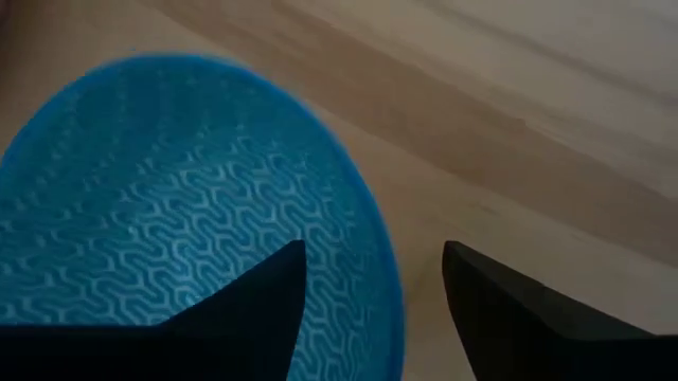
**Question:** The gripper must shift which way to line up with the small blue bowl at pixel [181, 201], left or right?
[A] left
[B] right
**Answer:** A

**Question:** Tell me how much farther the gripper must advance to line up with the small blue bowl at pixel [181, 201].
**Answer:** 0.011 meters.

